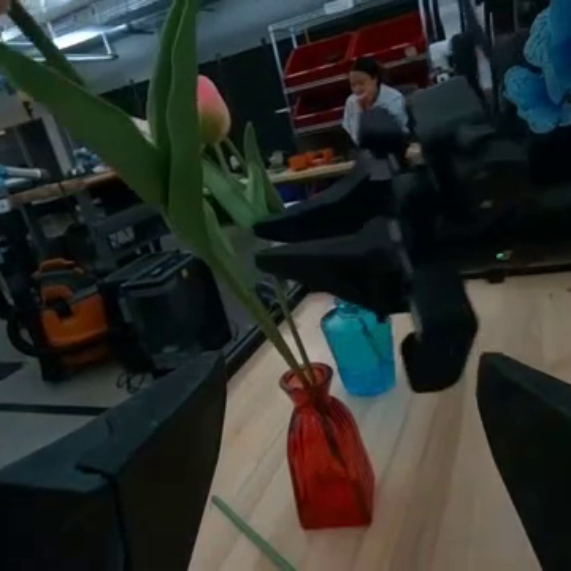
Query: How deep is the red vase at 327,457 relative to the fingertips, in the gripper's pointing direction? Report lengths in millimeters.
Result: Close to 177 mm.
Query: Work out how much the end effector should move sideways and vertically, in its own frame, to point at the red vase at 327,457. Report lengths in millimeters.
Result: Shift 3 mm left and 159 mm down.
